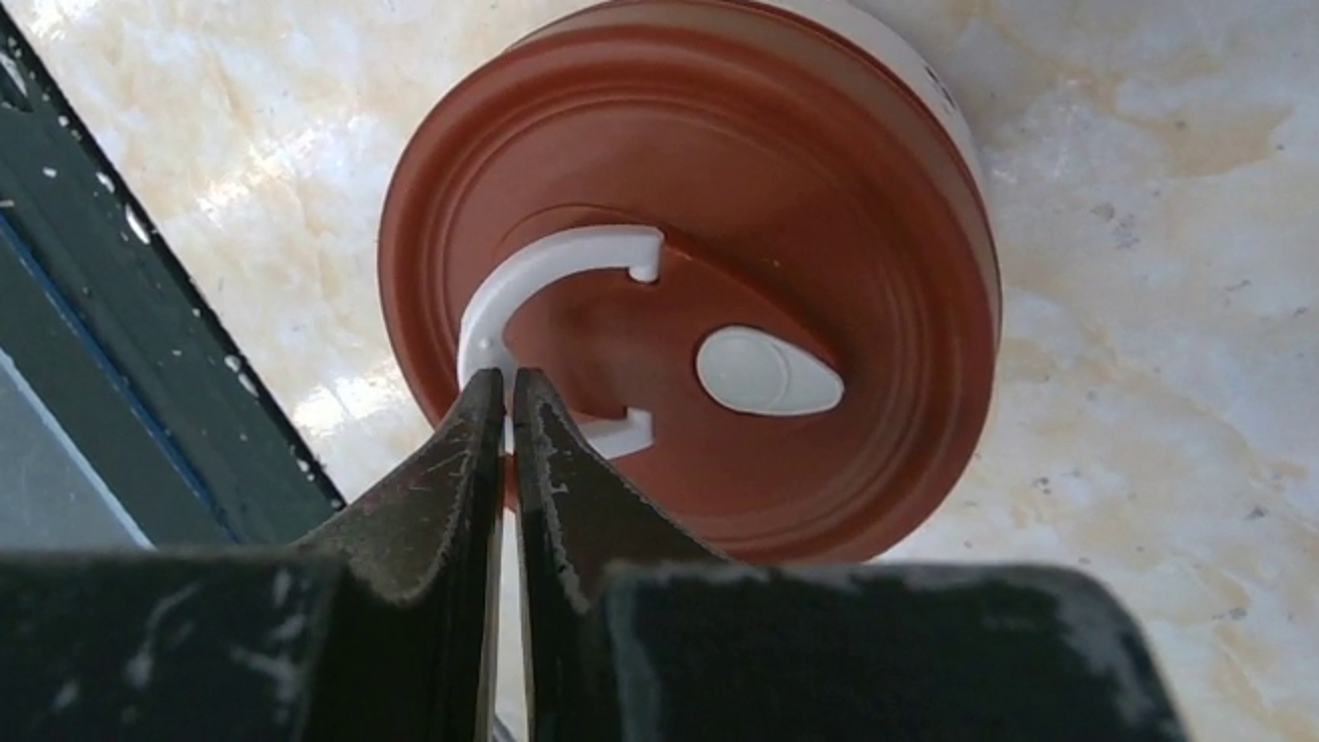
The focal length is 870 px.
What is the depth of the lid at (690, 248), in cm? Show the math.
Actual size: about 10.4 cm
Edges: (423, 126), (988, 384)
Size in the image = sqrt((988 - 423)^2 + (384 - 126)^2) = 621 px
Distance = focal length * actual size / size in the image = 870 * 10.4 / 621 = 14.6 cm
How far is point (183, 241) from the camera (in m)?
0.295
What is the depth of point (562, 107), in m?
0.145
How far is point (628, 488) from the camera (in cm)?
9.2
